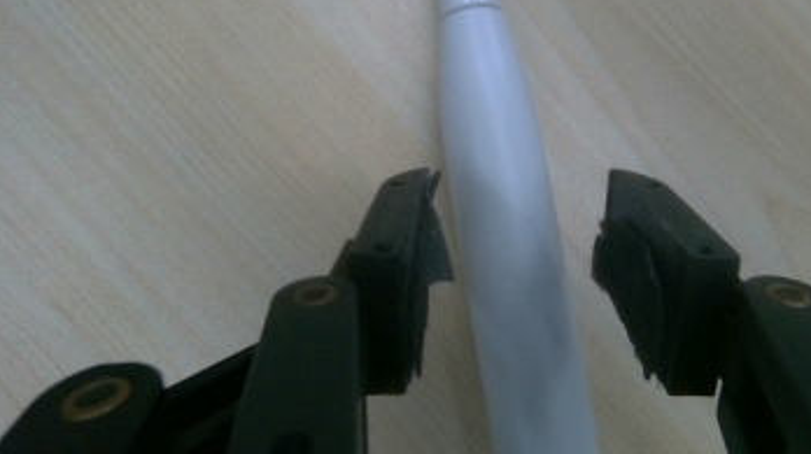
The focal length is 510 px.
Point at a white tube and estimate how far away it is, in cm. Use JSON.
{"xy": [532, 371], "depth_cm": 9.8}
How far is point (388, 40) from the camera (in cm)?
14.3
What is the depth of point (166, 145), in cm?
13.5
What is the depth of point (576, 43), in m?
0.148
